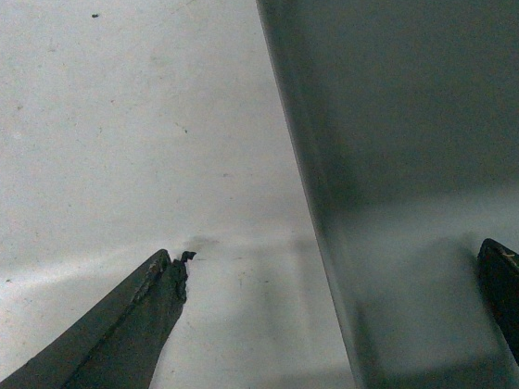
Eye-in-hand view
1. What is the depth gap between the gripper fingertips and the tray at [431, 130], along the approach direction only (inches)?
About 1.7 in.
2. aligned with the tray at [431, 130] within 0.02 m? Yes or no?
No.
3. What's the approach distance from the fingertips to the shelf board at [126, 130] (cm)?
About 4.6 cm.
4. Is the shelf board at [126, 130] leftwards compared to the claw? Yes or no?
Yes.
